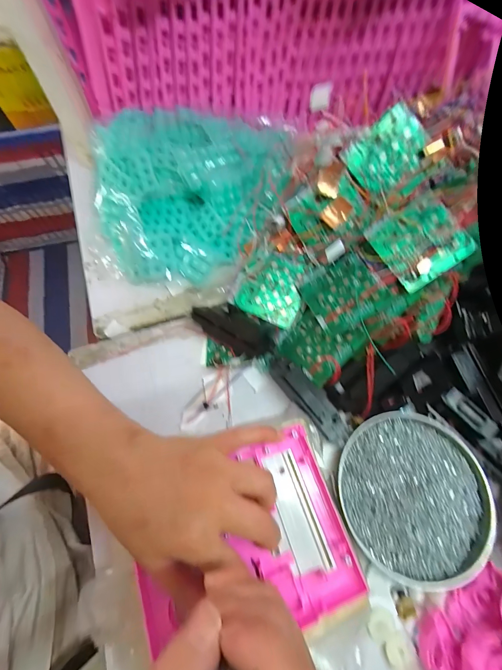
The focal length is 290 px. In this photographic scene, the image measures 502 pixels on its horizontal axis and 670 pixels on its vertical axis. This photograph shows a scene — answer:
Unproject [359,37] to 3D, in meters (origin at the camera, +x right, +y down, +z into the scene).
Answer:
(0.133, -0.364, 0.358)

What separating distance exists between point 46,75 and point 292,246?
341 millimetres

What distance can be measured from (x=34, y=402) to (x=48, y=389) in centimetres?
1.4

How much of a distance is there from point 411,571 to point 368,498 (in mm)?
60

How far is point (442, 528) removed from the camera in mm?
252

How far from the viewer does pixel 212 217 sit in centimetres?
36.9

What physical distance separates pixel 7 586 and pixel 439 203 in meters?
0.511

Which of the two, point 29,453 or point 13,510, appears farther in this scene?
point 29,453

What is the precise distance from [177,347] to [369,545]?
270mm

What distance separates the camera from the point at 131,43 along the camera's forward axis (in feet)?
1.090

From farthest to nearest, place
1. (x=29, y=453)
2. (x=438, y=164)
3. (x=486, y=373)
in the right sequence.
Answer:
(x=29, y=453)
(x=486, y=373)
(x=438, y=164)

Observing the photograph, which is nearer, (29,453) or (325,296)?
(325,296)

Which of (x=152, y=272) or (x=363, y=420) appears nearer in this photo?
(x=363, y=420)

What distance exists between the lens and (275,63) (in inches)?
14.51

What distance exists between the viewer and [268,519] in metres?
0.214

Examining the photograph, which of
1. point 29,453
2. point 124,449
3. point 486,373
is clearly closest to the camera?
point 124,449

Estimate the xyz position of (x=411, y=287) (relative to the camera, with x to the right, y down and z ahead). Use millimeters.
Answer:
(155, -46, 282)

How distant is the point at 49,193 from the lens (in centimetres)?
105.3

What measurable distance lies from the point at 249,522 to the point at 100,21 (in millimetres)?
498

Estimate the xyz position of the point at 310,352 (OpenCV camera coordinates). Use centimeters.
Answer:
(6.2, 1.8, 30.8)

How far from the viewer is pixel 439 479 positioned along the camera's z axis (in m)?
0.256

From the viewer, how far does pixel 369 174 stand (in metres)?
0.289

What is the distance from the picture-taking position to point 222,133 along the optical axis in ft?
1.216
